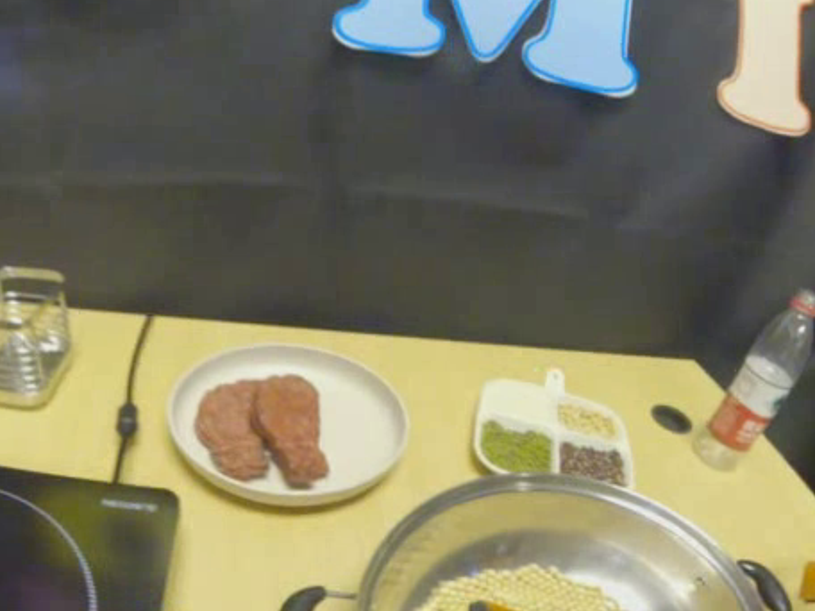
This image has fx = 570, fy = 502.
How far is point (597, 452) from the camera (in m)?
0.54
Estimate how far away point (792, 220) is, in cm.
72.0
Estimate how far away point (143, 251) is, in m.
0.65
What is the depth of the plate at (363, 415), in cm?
52.7
